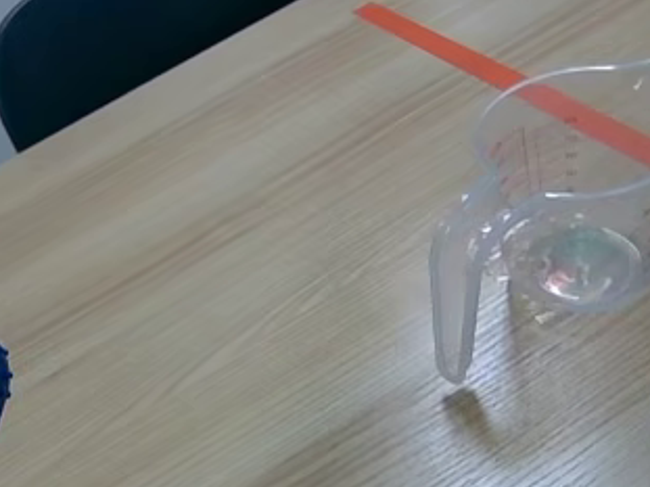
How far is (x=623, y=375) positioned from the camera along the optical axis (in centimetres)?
36.8

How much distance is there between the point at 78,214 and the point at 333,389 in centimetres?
25.5

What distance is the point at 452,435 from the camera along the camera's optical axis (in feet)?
1.19

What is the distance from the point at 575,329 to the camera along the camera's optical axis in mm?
393

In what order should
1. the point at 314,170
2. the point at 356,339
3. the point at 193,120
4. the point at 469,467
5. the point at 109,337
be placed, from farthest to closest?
1. the point at 193,120
2. the point at 314,170
3. the point at 109,337
4. the point at 356,339
5. the point at 469,467

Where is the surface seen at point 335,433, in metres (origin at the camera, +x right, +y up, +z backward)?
(0.005, -0.089, -0.379)

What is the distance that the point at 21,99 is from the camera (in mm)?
654

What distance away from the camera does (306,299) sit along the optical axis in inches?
17.66

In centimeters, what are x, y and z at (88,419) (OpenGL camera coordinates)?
(-12.5, -9.3, -42.0)

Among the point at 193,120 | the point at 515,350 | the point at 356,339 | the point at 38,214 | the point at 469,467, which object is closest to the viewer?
the point at 469,467

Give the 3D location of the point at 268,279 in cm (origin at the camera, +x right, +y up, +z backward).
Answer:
(-3.3, -2.1, -46.8)

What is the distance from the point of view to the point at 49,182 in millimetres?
599

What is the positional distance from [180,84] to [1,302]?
0.24 m

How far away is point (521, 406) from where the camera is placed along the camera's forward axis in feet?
1.21

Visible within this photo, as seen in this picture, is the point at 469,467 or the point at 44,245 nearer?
the point at 469,467

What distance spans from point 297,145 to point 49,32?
255 mm

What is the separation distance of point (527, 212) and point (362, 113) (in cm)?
24.2

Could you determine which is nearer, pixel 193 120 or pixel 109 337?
pixel 109 337

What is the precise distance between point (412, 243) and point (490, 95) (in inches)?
5.56

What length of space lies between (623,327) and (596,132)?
94mm

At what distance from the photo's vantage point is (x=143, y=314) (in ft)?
1.54

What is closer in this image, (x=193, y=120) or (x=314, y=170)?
(x=314, y=170)

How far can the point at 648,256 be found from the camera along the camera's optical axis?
0.38 metres
